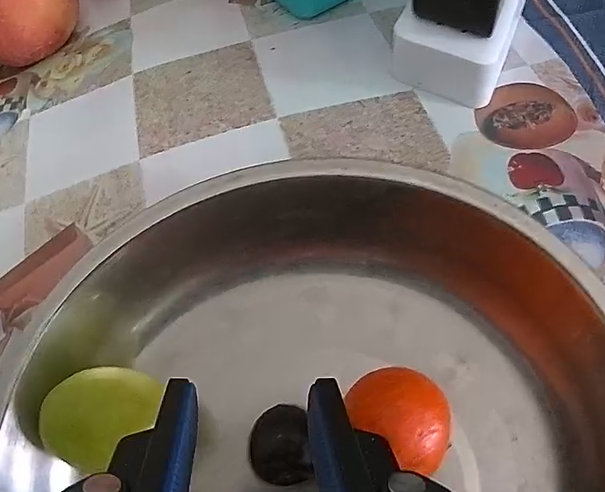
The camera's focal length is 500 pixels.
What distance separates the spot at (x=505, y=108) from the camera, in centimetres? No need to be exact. 21
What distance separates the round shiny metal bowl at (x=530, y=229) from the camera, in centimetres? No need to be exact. 15
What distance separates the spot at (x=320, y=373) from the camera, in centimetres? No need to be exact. 17
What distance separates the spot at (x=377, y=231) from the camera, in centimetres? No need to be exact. 17
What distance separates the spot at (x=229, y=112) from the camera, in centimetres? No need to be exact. 22
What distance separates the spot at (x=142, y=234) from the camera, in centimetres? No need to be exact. 16
